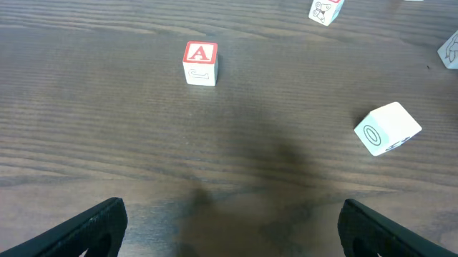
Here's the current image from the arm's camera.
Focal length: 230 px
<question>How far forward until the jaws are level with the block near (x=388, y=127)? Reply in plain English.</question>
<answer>9.4 cm more.</answer>
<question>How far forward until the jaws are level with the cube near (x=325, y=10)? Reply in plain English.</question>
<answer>24.5 cm more.</answer>
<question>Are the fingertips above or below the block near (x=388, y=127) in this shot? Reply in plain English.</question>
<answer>The fingertips appear below the block near (x=388, y=127) in the shot.</answer>
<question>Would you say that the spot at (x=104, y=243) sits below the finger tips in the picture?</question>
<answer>Yes.</answer>
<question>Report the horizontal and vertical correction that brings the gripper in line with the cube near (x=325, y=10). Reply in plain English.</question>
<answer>Just 11.5 cm to the right and 7.9 cm up.</answer>
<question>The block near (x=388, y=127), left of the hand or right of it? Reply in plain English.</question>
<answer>Right, I think.</answer>
